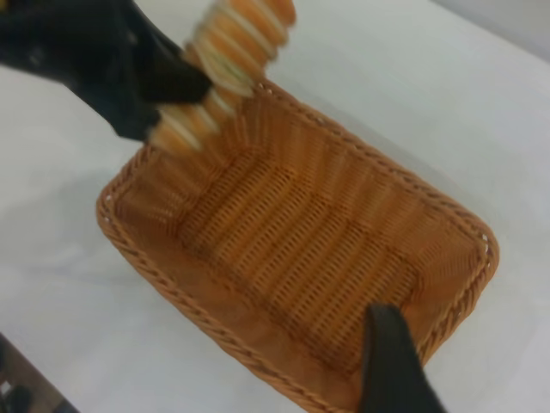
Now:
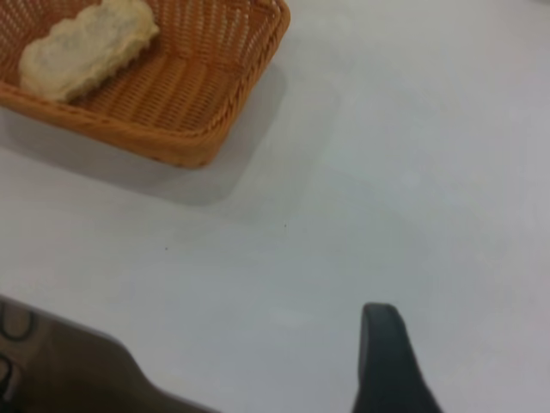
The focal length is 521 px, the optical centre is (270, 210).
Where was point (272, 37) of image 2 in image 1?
[469, 292]
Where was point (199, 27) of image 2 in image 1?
[387, 213]
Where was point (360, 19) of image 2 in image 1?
out of view
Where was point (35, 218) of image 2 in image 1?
[179, 391]
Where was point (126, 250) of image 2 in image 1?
out of view
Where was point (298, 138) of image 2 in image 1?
[470, 368]
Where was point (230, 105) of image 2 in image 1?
hidden
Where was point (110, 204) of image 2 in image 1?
[250, 395]
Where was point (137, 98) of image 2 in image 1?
[302, 275]
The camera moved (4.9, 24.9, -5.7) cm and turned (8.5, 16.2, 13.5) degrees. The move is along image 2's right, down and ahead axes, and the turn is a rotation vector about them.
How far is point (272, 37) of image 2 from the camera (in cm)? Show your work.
Same point in image 1: (469, 292)
Lens distortion: small
With the camera's turn undone = (469, 292) rotated by (-8.5, -16.2, -13.5) degrees = (339, 334)
Parallax in y = 334 - 37 = 297 px
Pixels from centre = 334 - 210 = 124 px
Depth = (focal length * move down - pixels from centre * move ahead) / parallax = (521 * 24.9 - 124 * (-5.7)) / 297 = (12972.9 - (-706.8)) / 297 = 13679.7 / 297 = 46.1 cm
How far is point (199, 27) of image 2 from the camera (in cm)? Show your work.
Same point in image 1: (387, 213)
Lens distortion: small
With the camera's turn undone = (387, 213) rotated by (-8.5, -16.2, -13.5) degrees = (246, 280)
Parallax in y = 280 - 27 = 253 px
Pixels from centre = 280 - 210 = 70 px
Depth = (focal length * move down - pixels from centre * move ahead) / parallax = (521 * 24.9 - 70 * (-5.7)) / 253 = (12972.9 - (-399)) / 253 = 13371.9 / 253 = 52.9 cm
